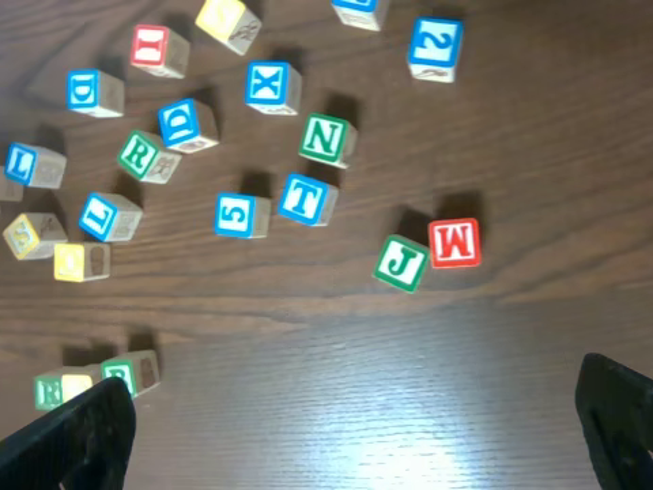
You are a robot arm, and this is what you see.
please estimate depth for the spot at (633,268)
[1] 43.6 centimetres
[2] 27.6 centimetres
2
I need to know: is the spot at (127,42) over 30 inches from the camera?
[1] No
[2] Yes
1
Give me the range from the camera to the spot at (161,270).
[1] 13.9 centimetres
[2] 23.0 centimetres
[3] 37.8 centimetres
3
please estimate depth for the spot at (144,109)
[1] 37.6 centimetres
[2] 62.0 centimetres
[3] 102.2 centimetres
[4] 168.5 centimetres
1
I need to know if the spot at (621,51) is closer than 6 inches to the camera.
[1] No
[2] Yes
1
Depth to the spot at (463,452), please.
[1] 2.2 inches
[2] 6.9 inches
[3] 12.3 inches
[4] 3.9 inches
3
